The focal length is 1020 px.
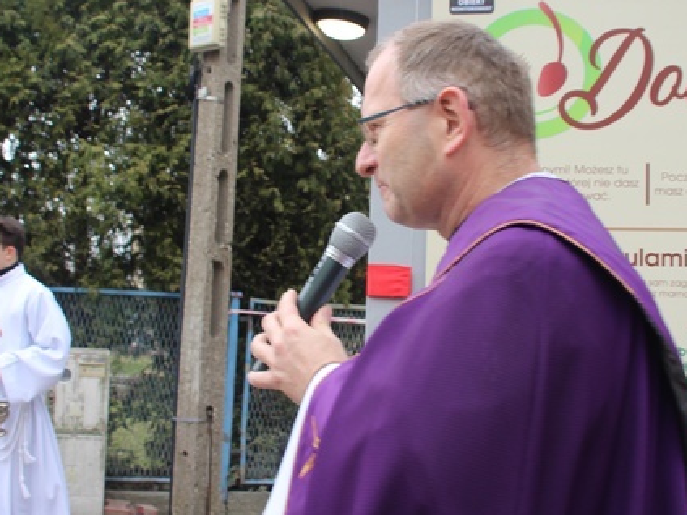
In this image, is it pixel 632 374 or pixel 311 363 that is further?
pixel 311 363

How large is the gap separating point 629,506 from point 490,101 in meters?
0.61

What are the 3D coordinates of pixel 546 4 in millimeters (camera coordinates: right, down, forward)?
(595, -742, 2961)

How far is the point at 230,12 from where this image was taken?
6.57 metres

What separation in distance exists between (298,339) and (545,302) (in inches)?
20.4

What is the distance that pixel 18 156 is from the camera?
868 centimetres

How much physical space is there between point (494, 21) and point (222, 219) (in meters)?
3.88

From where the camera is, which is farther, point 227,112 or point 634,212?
point 227,112

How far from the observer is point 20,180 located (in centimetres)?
860

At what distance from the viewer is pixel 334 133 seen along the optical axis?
345 inches

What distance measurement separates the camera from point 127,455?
8166 mm

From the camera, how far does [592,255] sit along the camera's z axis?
1300 mm

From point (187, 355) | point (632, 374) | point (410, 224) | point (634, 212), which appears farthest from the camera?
point (187, 355)

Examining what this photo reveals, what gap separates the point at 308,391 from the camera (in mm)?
1570

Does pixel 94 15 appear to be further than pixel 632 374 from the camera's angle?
Yes

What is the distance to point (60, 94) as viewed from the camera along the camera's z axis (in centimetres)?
861

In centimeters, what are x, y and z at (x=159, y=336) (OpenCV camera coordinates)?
(-150, 64, 831)

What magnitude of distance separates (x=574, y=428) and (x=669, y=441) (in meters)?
0.21

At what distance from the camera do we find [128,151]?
8362mm

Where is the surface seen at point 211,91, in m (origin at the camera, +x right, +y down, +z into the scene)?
(-0.84, -1.06, 6.45)

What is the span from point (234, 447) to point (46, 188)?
8.86 feet

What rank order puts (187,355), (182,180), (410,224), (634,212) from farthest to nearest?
(182,180) → (187,355) → (634,212) → (410,224)

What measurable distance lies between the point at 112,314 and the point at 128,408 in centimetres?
77
